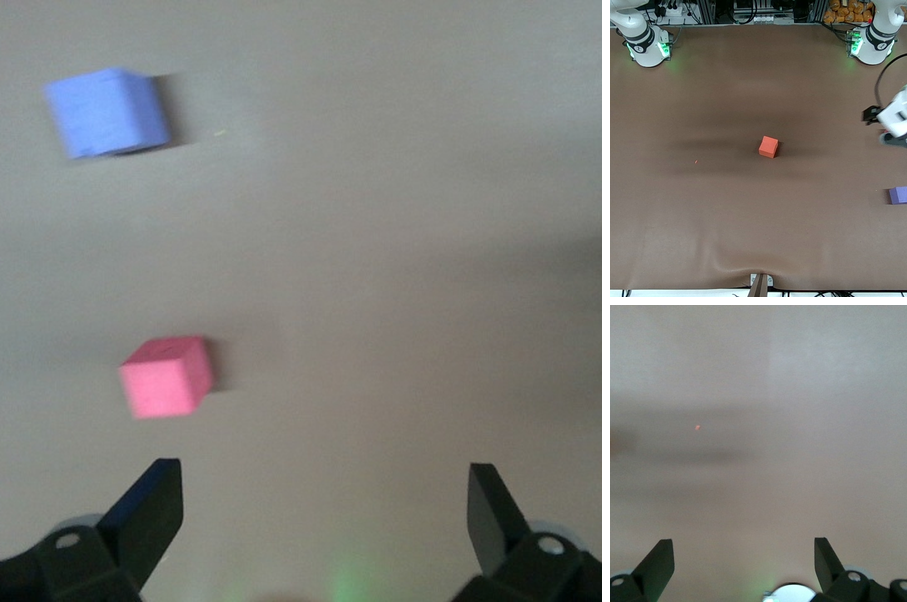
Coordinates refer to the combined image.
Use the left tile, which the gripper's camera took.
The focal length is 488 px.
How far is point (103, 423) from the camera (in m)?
0.554
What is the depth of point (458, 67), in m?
0.419
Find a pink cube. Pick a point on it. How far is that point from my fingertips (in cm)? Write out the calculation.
Where the fingertips would meet: pixel (326, 490), depth ~ 16.4 cm
Pink cube: pixel (168, 376), depth ~ 46.6 cm
Ahead = object depth - fingertip depth = 46.6 - 16.4 = 30.2 cm
Right of the fingertips ~ -17.0 cm
Down from the fingertips ~ 0.6 cm
Straight-line distance = sqrt(ahead**2 + right**2 + down**2) = sqrt(30.2**2 + (-17.0)**2 + 0.6**2) = 34.7 cm
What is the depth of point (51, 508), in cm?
60.0
